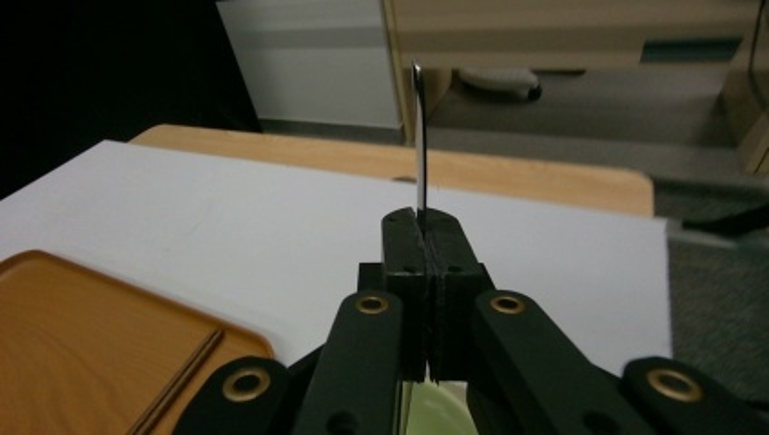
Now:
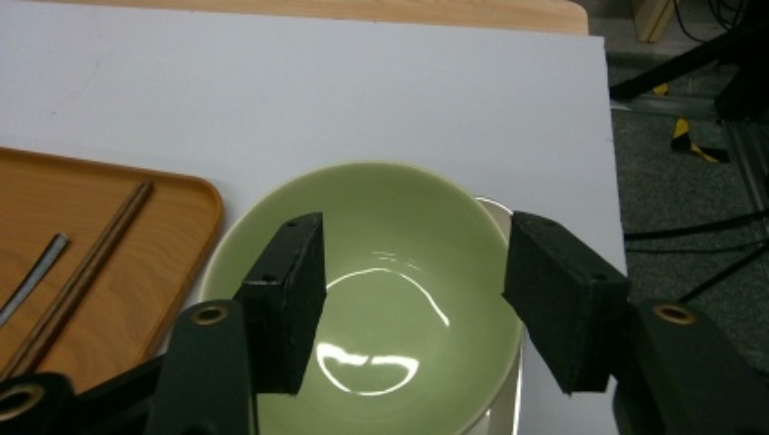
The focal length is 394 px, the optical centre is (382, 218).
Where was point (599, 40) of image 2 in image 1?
[661, 224]
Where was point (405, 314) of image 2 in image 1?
out of view
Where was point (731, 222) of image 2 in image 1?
out of view
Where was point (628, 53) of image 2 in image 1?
[731, 185]
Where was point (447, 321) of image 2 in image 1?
out of view
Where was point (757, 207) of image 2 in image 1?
out of view
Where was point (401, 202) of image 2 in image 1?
[422, 412]
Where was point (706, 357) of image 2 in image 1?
on the gripper
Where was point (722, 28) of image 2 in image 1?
out of view
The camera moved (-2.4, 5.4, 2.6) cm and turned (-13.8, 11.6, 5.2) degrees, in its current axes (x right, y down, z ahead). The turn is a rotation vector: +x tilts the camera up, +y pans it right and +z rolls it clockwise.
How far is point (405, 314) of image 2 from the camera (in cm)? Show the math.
In image 1: out of view, so can't triangulate
Estimated depth: about 19.3 cm
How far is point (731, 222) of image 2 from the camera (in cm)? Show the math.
In image 1: out of view, so can't triangulate
Estimated depth: about 90.5 cm
